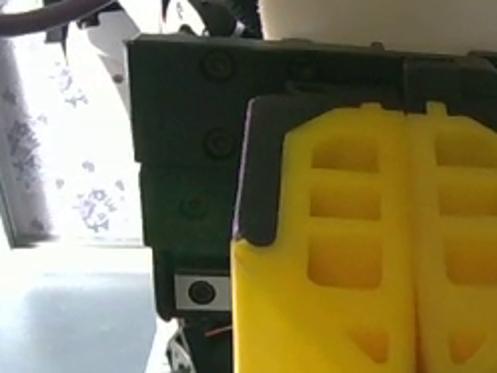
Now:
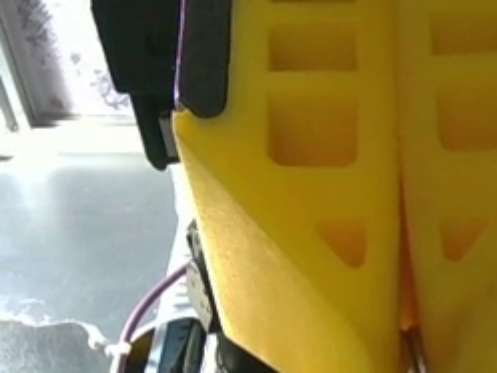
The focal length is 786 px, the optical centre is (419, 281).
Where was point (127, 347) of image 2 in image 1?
out of view
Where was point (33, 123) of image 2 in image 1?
[13, 244]
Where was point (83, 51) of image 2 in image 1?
[67, 176]
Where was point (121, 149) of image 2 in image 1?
[99, 270]
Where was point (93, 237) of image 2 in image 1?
[67, 355]
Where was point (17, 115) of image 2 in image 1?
out of view
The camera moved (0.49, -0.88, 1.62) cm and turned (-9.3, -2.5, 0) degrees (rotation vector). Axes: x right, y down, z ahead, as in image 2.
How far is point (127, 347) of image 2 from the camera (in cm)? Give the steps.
In image 1: out of view, so can't triangulate
Estimated depth ~ 53.5 cm
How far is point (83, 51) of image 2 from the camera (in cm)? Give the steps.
In image 1: (67, 176)
Lens distortion: small
With the camera's turn undone = (67, 176) rotated by (9.3, 2.5, 0) degrees = (96, 45)
Disparity in x = 96 - 83 = 13 px
Pixels from centre = 96 - 419 = -323 px
Depth = (focal length * move right - pixels from centre * move ahead) / disparity = (786 * 0.49 - (-323) * 1.62) / 13 = (385.14 - (-523.26)) / 13 = 908.4 / 13 = 69.9 cm
